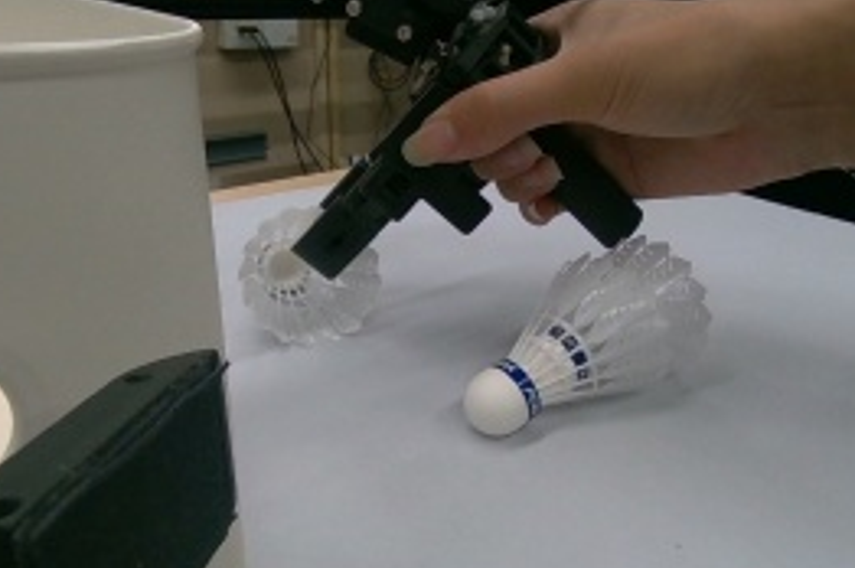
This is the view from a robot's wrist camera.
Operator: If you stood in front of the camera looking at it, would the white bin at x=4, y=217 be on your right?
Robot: yes
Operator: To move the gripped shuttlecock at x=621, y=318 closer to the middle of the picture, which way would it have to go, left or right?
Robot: left
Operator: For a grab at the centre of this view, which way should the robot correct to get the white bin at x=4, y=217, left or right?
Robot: left
